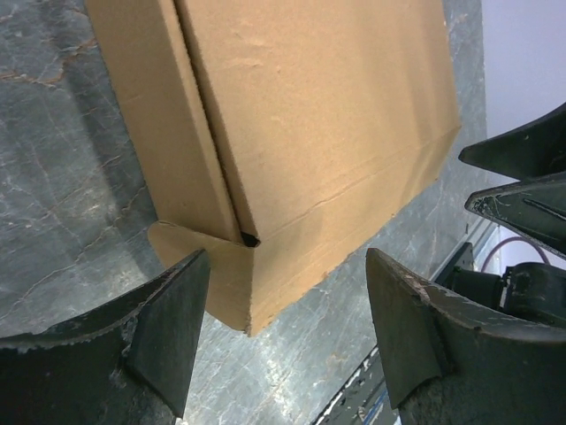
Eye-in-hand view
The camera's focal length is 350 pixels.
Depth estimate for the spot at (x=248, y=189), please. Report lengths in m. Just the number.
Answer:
0.126
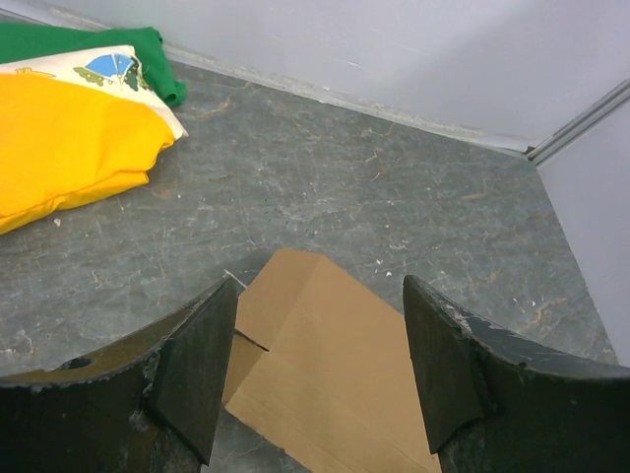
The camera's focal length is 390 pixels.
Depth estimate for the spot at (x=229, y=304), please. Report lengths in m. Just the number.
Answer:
0.138
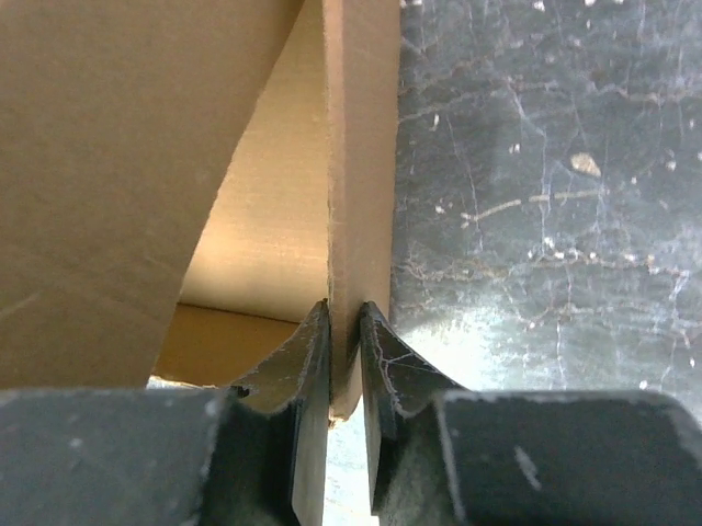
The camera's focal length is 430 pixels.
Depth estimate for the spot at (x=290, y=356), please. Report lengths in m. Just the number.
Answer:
0.095
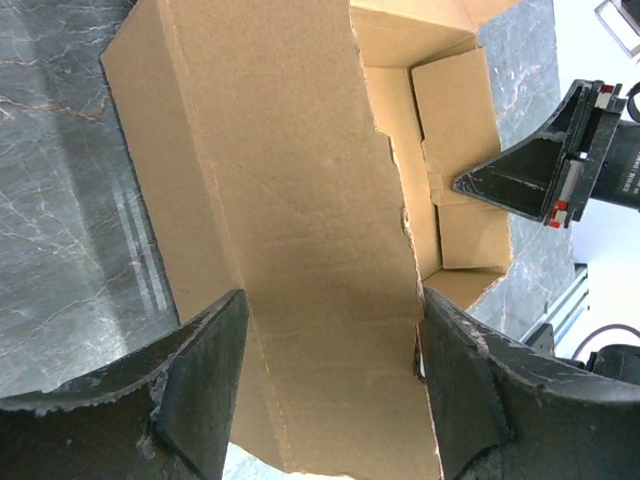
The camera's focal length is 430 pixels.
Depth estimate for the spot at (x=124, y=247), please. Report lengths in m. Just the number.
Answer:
0.197
